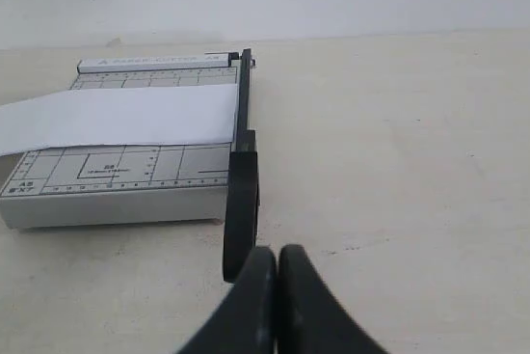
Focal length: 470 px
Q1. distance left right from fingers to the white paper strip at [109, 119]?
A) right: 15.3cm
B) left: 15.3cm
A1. B

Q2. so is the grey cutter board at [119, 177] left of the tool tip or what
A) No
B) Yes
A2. B

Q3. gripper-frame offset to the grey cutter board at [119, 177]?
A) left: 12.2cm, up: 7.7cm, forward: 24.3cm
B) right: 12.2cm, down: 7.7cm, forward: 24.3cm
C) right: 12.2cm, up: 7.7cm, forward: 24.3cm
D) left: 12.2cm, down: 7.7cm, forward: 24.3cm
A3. D

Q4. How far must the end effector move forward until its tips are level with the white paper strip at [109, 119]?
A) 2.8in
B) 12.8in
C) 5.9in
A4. B

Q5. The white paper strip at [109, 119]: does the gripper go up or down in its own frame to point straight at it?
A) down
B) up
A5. A

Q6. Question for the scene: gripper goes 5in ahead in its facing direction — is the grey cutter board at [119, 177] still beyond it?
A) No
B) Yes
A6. B

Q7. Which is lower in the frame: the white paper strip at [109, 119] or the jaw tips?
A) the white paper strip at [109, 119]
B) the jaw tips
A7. B

